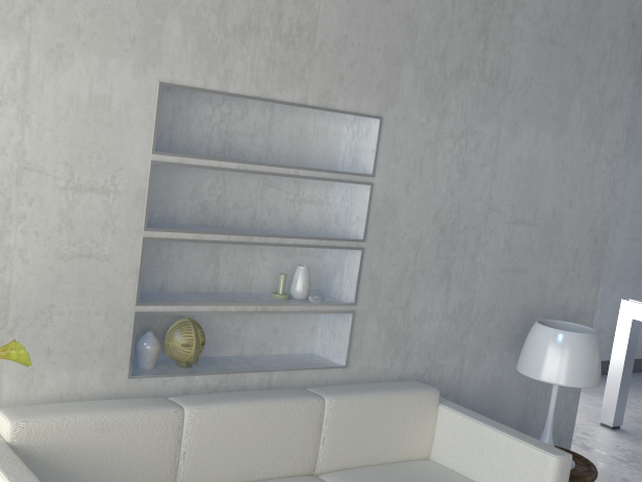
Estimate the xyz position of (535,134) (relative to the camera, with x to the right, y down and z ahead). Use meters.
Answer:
(0.93, -0.46, 4.03)

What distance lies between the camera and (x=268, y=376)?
11.2ft

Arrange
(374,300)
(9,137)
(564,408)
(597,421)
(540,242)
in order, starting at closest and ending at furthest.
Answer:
(9,137) → (374,300) → (540,242) → (564,408) → (597,421)

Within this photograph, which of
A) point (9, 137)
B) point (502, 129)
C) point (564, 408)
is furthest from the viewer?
point (564, 408)

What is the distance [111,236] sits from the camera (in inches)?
117

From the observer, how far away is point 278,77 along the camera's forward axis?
10.6 ft

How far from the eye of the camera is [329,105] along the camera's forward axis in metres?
3.37

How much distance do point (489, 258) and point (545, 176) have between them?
0.47 meters

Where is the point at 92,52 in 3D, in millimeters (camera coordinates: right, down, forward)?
(-698, -573, 2826)

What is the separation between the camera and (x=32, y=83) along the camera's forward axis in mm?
2735

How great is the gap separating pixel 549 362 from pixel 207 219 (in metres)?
1.49

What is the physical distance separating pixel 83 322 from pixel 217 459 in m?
0.64

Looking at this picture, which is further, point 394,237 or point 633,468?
point 633,468

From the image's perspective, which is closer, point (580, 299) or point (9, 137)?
point (9, 137)

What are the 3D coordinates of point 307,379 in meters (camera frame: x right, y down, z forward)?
(-0.05, 0.53, 3.52)

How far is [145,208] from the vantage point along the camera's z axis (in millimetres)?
3012

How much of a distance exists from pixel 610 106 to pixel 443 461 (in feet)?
6.05

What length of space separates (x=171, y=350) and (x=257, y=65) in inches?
41.0

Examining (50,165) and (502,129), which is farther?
(502,129)

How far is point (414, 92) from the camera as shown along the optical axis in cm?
359

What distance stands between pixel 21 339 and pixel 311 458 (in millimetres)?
1111

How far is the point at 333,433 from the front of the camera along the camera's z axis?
10.9 feet

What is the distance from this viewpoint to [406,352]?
12.5 feet
